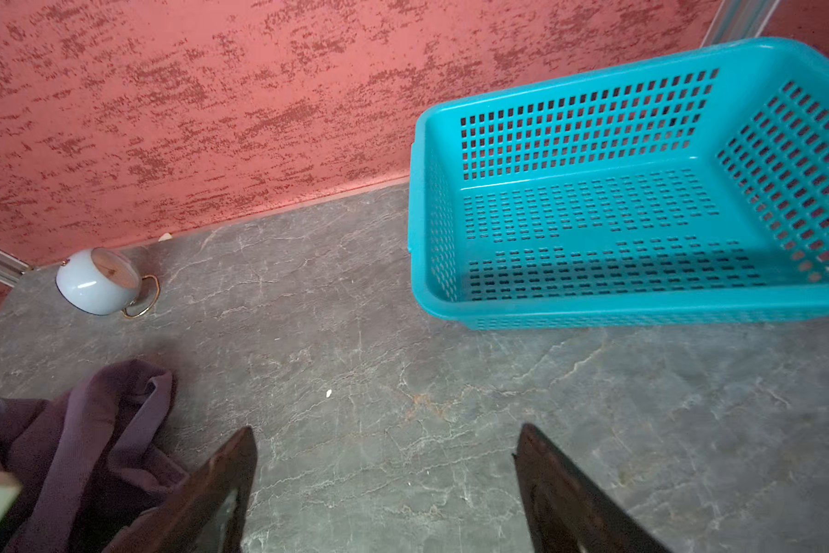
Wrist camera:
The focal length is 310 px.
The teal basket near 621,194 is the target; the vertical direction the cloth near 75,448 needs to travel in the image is up.
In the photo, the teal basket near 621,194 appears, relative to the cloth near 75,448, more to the right.
